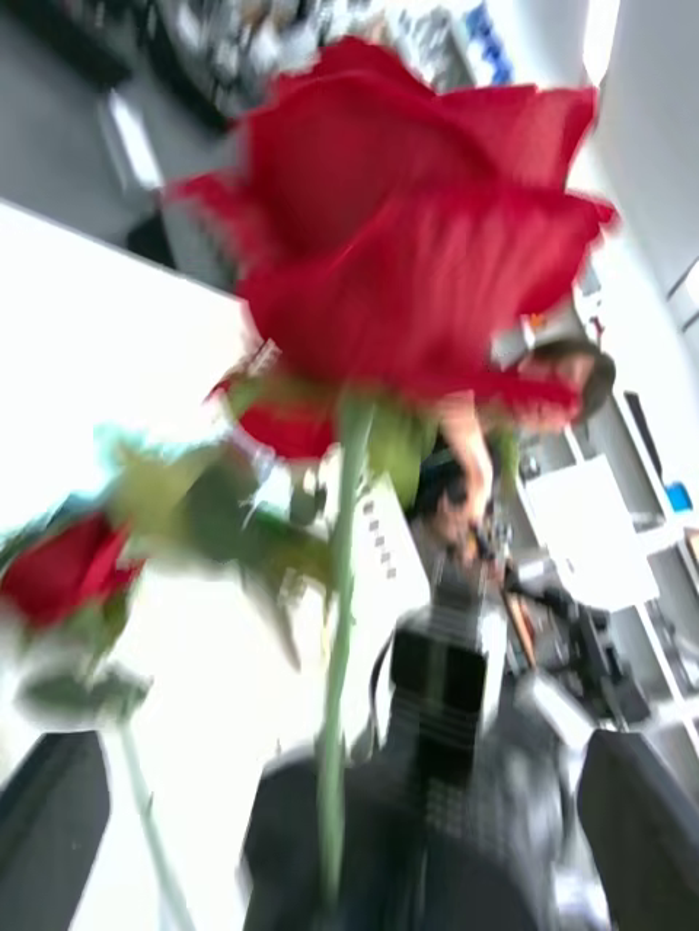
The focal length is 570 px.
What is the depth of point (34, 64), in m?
2.017
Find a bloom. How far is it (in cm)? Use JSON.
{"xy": [47, 584], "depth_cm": 32.3}
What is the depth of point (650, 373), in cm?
476.7
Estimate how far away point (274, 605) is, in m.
0.636
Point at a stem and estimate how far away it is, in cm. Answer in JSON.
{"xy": [178, 906], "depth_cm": 37.8}
